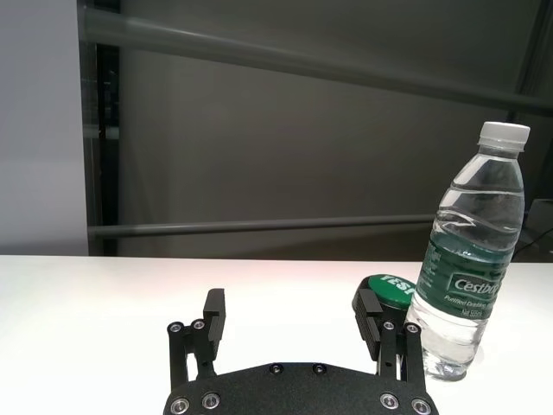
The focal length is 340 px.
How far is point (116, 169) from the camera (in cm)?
74.6
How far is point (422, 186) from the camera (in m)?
1.076
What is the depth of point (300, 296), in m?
0.396
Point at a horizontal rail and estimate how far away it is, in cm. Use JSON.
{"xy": [106, 28], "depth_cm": 47.5}
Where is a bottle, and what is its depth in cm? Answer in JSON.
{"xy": [477, 225], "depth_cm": 25.5}
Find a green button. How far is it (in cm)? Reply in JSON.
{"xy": [394, 291], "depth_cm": 35.9}
